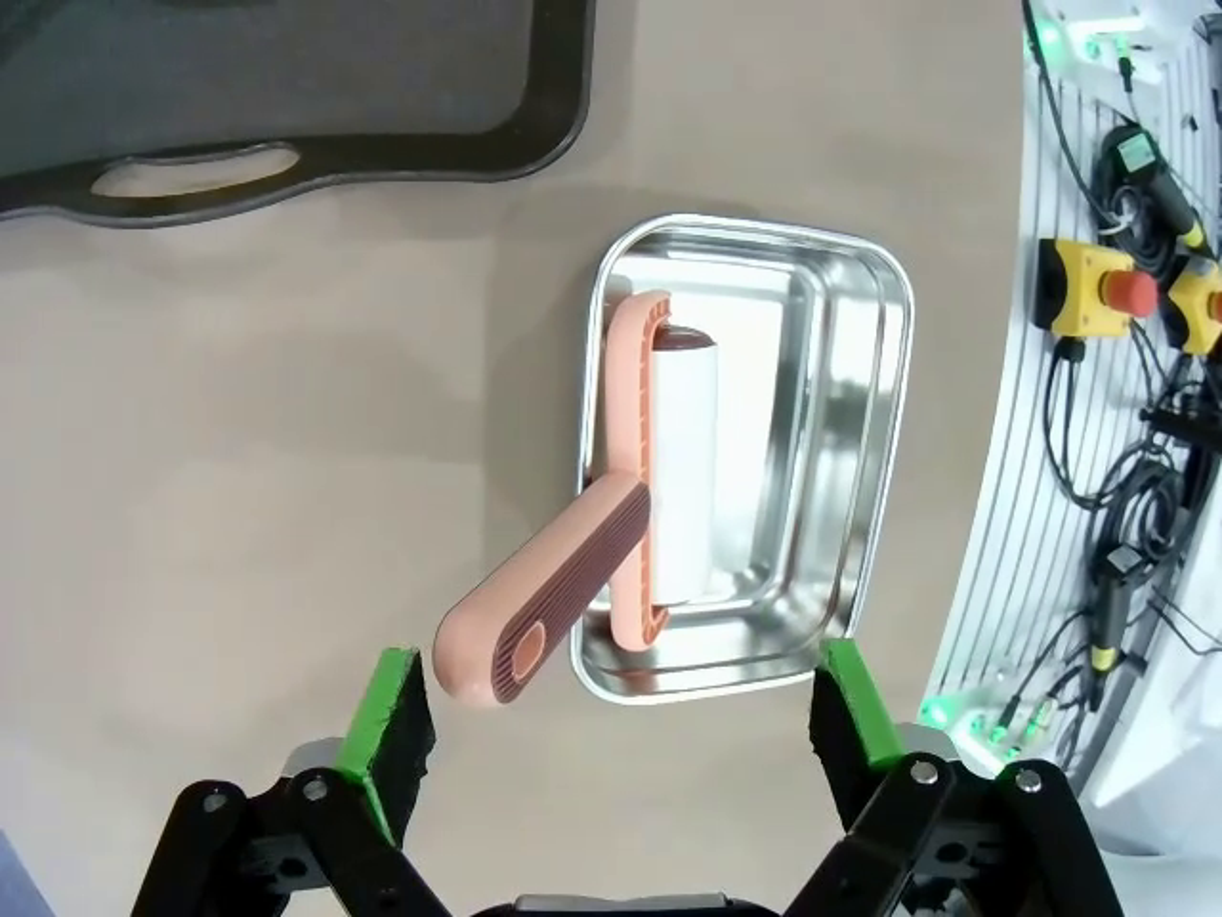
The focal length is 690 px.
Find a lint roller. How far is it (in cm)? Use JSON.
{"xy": [499, 635], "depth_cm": 14.4}
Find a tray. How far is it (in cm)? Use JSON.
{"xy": [422, 90], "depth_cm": 22.5}
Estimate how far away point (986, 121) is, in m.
0.288
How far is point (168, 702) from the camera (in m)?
0.272
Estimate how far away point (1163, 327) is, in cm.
56.3
